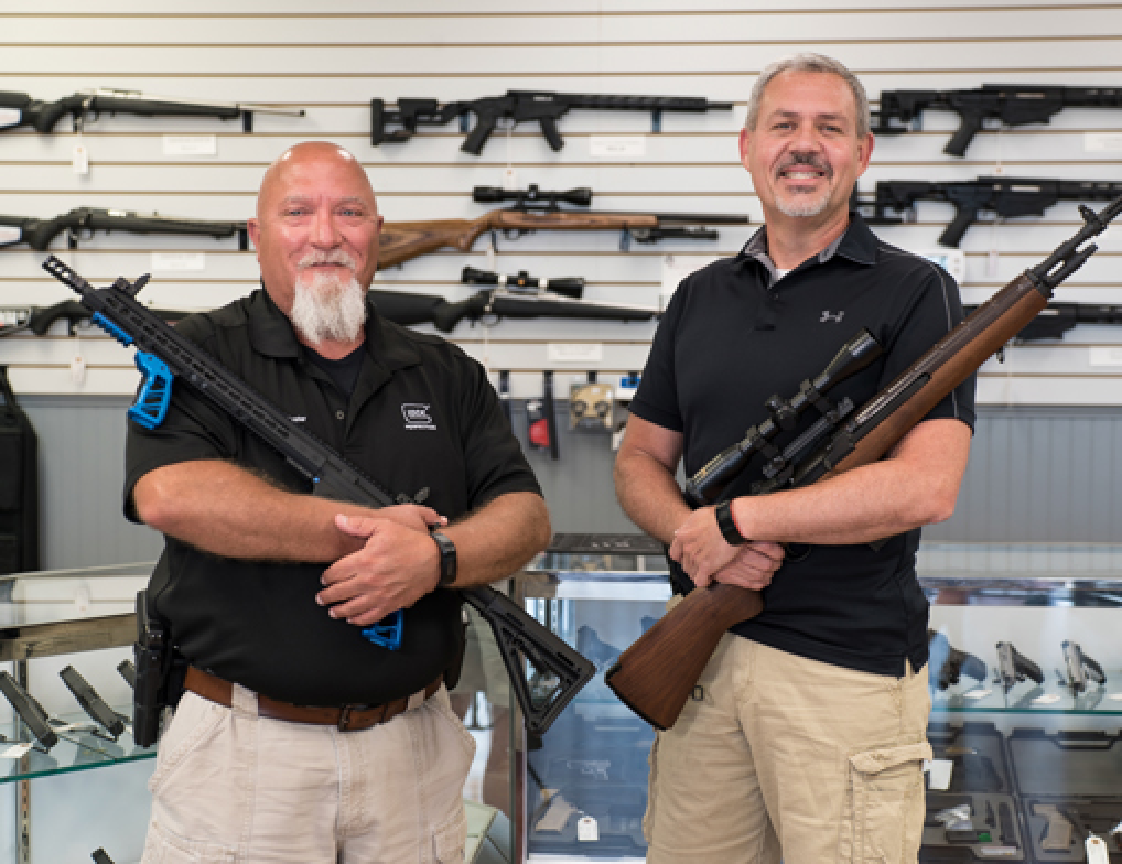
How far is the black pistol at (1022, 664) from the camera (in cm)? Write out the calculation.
Edge pixels: (1006, 641), (1006, 693)
True size ≈ 13.0 cm
Apparent size = 693 - 641 = 52 px
Focal length ≈ 1000 px
Depth = focal length * true size / apparent size = 1000 * 13.0 / 52 = 250.0 cm
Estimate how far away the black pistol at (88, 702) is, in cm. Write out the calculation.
Edge pixels: (60, 670), (122, 731)
True size ≈ 19.4 cm
Apparent size = sqrt((122 - 60)^2 + (731 - 670)^2) = 87 px
Depth = focal length * true size / apparent size = 1000 * 19.4 / 87 = 223.0 cm
